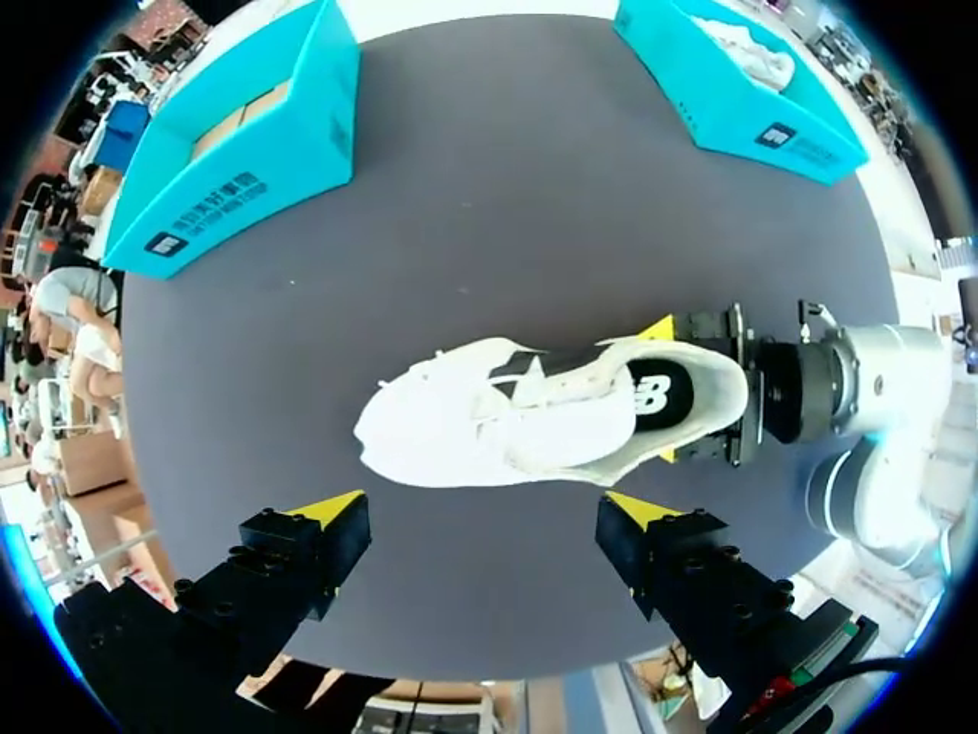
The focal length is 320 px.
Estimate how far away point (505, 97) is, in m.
0.270
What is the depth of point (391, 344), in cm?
28.4
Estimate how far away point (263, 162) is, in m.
0.197
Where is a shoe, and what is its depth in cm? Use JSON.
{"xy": [491, 413], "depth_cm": 20.1}
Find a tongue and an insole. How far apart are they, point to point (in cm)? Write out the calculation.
Tongue: at (558, 435), depth ≈ 18.2 cm
Insole: at (663, 383), depth ≈ 23.1 cm
Gap across the image ≈ 10.4 cm
Depth gap = 23.1 - 18.2 = 4.9 cm
Total distance = √(gap across the image² + depth gap²) = √(10.4² + 4.9²) = 11.5 cm
